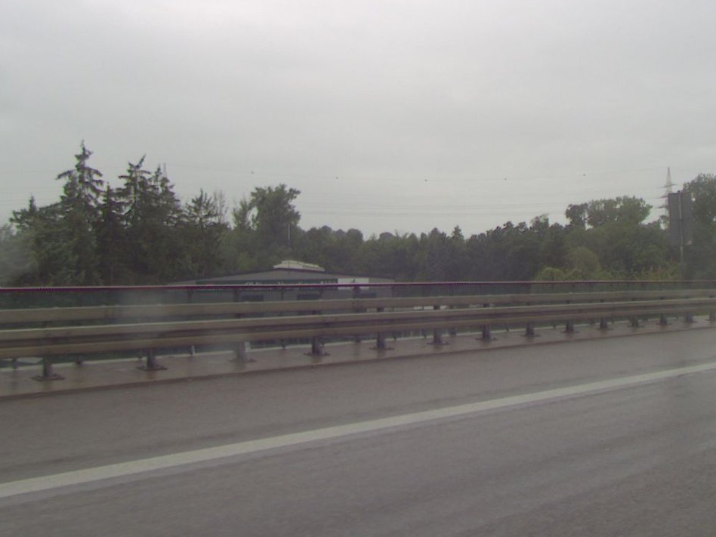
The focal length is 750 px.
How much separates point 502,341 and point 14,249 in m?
42.7

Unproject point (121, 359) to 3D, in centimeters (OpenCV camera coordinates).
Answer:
(-324, 120, 1039)

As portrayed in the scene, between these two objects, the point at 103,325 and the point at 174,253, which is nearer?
the point at 103,325

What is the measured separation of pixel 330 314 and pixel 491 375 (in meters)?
2.72

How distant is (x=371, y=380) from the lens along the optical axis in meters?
9.27

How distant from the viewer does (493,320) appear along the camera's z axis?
13732 millimetres

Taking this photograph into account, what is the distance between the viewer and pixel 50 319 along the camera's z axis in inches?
355

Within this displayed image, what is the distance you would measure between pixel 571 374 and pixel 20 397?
6.68m

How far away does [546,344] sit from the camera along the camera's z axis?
1344 cm

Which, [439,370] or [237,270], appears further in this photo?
[237,270]

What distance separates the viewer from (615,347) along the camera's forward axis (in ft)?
42.8

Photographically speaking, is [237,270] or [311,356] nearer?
[311,356]

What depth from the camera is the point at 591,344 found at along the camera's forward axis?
13458 mm

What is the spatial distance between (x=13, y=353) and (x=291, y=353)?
13.1 feet

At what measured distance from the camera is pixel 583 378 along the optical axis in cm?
954

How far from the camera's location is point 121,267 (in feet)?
206

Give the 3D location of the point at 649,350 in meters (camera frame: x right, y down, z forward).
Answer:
(4.99, 1.36, 12.74)

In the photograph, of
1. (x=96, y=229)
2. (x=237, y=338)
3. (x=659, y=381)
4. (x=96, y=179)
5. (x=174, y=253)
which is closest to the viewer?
(x=659, y=381)

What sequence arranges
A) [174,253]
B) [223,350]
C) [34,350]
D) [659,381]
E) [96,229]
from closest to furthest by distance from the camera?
[34,350]
[659,381]
[223,350]
[96,229]
[174,253]

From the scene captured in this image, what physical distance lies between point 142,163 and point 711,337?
5874cm

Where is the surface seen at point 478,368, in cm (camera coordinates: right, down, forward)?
(169, 135, 1052)

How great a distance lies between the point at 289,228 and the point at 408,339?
173 ft

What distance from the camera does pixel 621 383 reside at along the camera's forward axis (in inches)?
360
